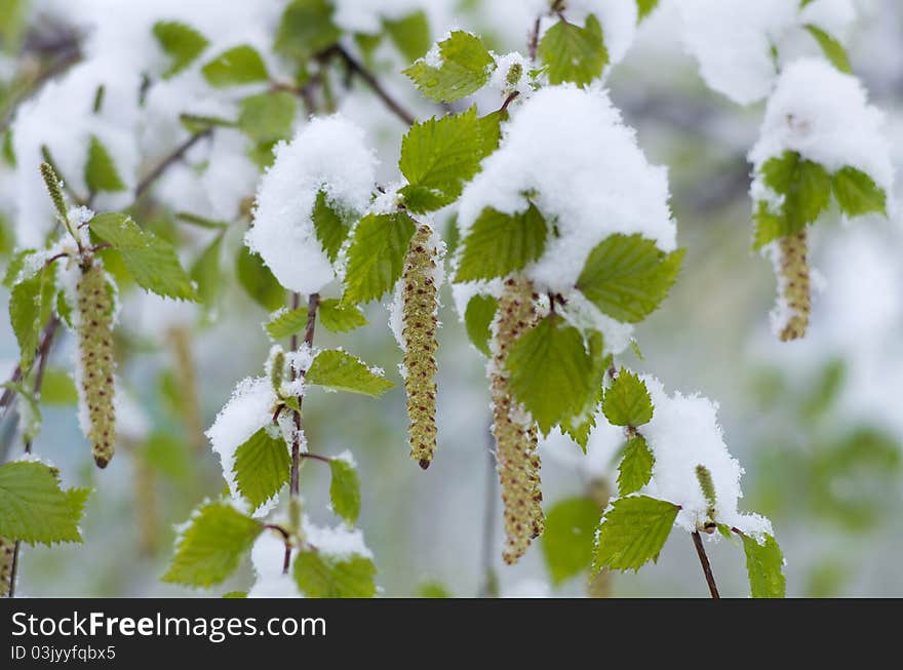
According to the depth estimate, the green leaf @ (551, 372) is 27.9 centimetres from the camera.
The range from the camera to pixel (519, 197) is 28.6 centimetres.
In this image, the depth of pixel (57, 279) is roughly 37.1 centimetres.
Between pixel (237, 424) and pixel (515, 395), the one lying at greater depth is pixel (237, 424).
